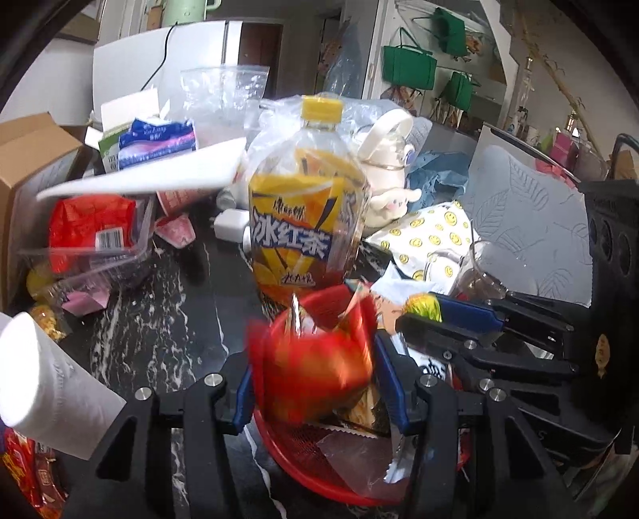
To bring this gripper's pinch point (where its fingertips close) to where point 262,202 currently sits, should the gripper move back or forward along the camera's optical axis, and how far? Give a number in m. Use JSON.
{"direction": "forward", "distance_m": 0.049}

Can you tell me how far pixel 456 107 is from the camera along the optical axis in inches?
65.46

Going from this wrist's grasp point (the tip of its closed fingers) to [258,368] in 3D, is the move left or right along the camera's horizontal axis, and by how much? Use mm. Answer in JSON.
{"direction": "left", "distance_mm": 23}

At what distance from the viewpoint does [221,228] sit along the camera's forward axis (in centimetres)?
31.8

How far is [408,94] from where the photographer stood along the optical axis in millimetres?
1435

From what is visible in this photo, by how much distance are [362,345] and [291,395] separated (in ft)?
0.125

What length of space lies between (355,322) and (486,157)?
57.3cm

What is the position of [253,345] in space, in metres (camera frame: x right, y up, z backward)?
(-0.027, -0.031, -0.095)

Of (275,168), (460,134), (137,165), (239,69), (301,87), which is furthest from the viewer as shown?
(301,87)

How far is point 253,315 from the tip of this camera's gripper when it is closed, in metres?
0.134

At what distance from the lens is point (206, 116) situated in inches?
14.30

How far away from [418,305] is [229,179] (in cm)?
19.1

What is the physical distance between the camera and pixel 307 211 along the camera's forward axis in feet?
0.559

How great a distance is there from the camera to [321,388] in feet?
0.301

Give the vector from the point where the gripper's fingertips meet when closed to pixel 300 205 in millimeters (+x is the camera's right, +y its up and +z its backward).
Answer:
(-12, 80, -38)

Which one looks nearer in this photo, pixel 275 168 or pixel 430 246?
pixel 275 168

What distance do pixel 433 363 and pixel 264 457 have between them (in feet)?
0.474

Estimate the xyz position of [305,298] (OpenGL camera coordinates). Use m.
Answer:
(-0.010, -0.022, -0.193)

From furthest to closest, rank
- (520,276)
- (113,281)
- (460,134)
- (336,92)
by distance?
1. (336,92)
2. (460,134)
3. (113,281)
4. (520,276)

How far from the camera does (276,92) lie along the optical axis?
9.287ft

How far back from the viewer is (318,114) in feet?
0.483

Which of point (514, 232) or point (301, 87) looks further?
point (301, 87)

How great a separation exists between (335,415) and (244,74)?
531 millimetres

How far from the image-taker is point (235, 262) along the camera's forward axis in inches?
11.76

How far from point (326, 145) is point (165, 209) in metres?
0.291

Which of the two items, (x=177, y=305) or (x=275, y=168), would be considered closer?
(x=275, y=168)

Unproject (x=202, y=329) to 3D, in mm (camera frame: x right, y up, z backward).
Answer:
(-117, -60, -222)
